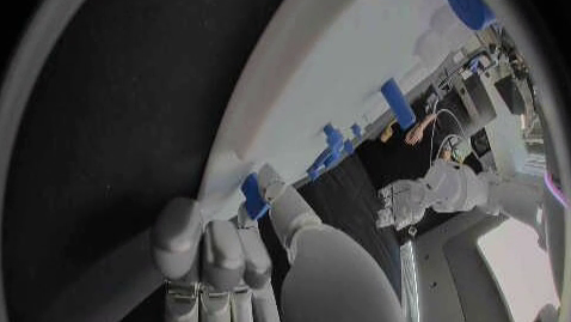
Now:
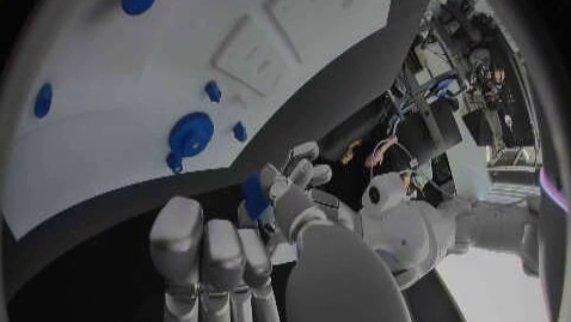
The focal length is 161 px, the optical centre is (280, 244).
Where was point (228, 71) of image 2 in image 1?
[367, 117]
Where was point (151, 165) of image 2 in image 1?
[297, 174]
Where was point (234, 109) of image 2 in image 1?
[351, 132]
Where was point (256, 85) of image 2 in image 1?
[370, 119]
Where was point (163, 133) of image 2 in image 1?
[318, 153]
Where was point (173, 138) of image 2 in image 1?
[326, 157]
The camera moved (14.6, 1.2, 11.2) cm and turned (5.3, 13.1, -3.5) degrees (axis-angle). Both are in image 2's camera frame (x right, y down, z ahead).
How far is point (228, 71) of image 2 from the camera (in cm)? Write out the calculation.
In image 1: (367, 117)
Lens distortion: too large to triangulate
Depth ~ 12.3 cm
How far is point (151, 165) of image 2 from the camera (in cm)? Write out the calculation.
In image 1: (297, 174)
Lens distortion: too large to triangulate
Depth ~ 16.4 cm
